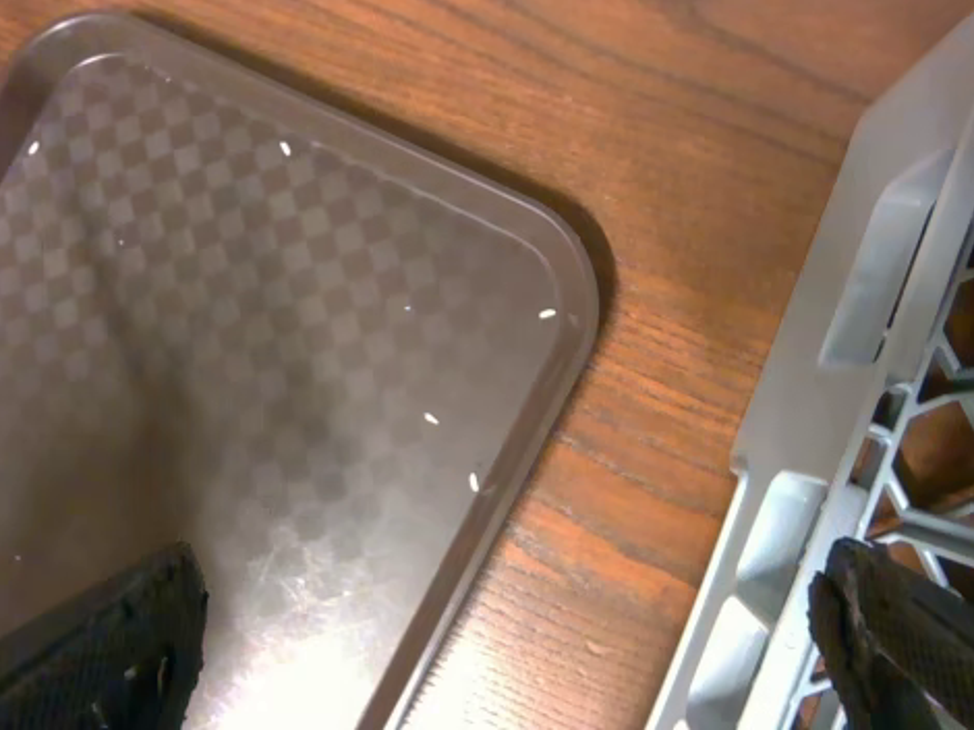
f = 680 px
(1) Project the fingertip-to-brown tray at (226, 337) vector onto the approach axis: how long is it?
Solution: 197 millimeters.
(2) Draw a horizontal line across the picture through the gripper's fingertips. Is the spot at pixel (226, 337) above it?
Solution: Yes.
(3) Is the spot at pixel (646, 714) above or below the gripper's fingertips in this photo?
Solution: Below.
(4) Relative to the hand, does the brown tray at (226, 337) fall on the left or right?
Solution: Left.
